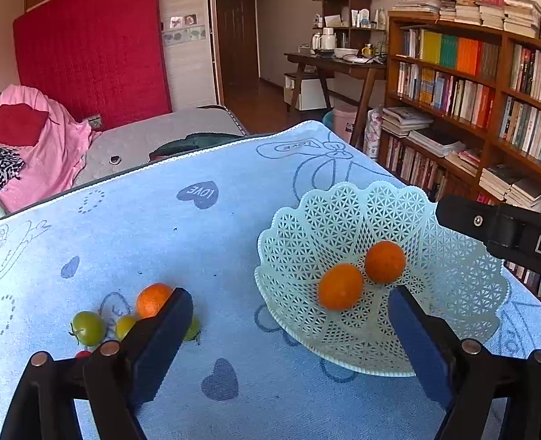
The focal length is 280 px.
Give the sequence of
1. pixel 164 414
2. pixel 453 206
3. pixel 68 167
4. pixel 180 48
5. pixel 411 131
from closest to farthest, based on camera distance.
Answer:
pixel 453 206 < pixel 164 414 < pixel 68 167 < pixel 411 131 < pixel 180 48

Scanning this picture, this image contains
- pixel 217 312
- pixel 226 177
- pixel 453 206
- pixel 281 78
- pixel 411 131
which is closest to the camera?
pixel 453 206

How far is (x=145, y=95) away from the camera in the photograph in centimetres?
252.2

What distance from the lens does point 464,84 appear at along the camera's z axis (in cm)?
105.6

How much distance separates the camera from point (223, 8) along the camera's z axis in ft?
13.393

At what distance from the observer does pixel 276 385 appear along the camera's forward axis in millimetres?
192

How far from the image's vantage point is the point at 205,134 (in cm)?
109.3

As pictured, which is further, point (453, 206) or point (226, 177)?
point (226, 177)

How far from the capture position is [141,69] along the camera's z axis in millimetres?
2361

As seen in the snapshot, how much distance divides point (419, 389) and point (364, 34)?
2398 mm

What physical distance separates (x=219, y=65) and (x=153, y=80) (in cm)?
89.3

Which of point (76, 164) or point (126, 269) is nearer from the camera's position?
point (126, 269)

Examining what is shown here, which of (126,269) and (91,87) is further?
(91,87)

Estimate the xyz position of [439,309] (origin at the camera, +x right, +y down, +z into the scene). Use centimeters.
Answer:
(15.1, 8.3, 21.0)

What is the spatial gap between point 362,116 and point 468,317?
1727 mm

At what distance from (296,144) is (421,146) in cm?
128.8

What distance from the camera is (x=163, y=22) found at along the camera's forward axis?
240.2cm

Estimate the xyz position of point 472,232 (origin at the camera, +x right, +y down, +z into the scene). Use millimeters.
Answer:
(98, 7, 111)

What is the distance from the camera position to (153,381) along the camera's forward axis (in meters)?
0.074

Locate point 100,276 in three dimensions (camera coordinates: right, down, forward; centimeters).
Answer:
(-20.4, 6.7, 28.6)

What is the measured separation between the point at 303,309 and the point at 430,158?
152.3 centimetres

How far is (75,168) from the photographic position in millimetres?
1322

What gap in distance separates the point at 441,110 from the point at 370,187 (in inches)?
54.55
